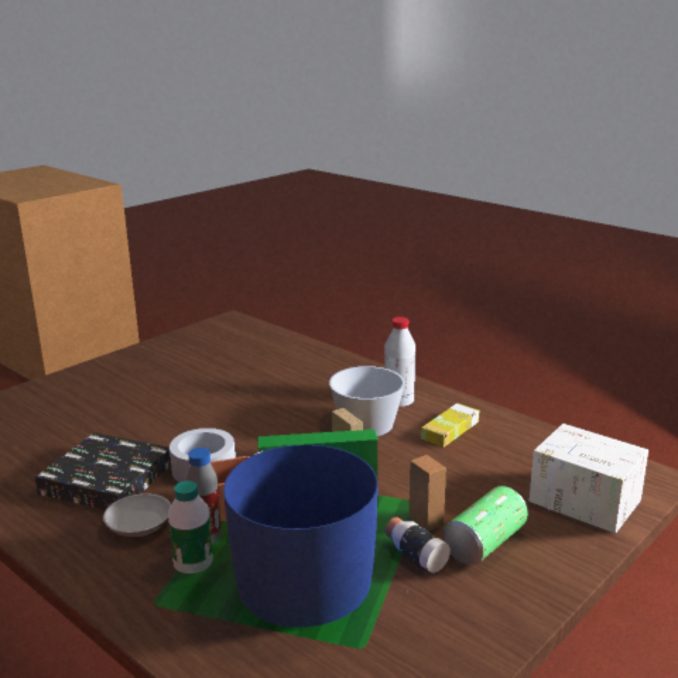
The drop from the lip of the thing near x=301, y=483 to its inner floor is 15 cm.
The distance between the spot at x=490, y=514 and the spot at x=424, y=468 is 11 cm.
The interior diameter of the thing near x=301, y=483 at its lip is 19 cm.
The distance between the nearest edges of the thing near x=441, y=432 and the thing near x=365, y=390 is 6 cm.
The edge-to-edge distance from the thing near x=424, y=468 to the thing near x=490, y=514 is 4 cm.
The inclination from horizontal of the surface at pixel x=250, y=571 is 86 deg.
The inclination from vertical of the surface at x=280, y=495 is 3 deg.
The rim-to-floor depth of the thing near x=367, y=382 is 8 cm.
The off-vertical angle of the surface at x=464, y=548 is 0 deg.
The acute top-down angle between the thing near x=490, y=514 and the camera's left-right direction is 47 deg.
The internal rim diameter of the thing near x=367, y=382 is 13 cm.
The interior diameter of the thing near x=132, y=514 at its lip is 9 cm.
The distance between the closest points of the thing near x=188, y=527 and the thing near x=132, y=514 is 5 cm.
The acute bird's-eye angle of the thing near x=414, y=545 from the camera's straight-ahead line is 39 deg.
